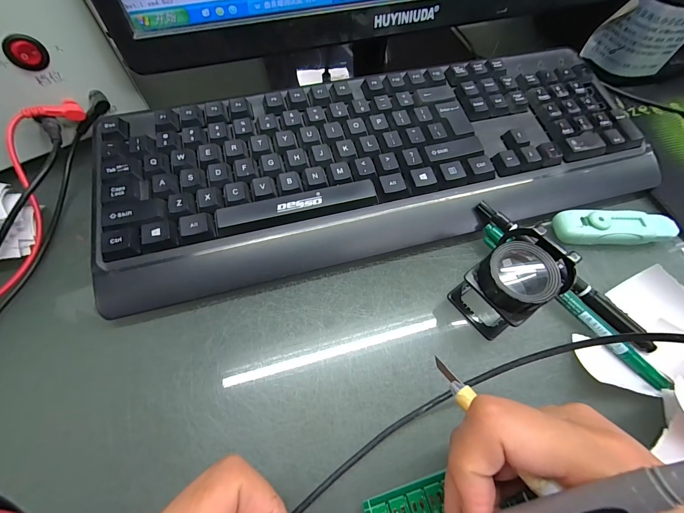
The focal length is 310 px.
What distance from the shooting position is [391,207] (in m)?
0.228

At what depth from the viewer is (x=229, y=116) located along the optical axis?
242 mm

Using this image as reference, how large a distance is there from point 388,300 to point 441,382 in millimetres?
62

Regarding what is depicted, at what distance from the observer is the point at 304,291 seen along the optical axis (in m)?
0.217

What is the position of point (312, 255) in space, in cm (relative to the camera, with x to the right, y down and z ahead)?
(-2.1, 0.0, 21.5)

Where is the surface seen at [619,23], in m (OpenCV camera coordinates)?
(0.272, -0.228, 0.301)

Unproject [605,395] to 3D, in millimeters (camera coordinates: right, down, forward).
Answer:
(163, 86, 190)

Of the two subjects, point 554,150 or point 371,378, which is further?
point 554,150

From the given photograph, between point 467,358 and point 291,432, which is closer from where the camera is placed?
point 291,432

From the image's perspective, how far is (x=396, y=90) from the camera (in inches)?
10.29

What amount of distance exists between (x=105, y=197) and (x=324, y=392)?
0.636 feet

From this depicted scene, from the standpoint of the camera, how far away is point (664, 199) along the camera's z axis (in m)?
0.262

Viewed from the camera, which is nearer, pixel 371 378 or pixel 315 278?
pixel 371 378

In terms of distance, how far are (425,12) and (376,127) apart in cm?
11.0

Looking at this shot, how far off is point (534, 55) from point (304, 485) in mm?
403

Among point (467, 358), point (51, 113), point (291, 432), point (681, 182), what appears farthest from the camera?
point (681, 182)

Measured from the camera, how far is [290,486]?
0.538 feet

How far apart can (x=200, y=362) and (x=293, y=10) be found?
0.860ft

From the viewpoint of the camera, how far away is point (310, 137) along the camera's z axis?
237 millimetres

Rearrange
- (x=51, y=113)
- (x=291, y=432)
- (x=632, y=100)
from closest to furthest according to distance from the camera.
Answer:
1. (x=291, y=432)
2. (x=51, y=113)
3. (x=632, y=100)

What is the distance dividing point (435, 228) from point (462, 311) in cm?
6.3

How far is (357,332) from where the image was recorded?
0.205m

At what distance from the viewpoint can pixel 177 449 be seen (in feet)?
0.564
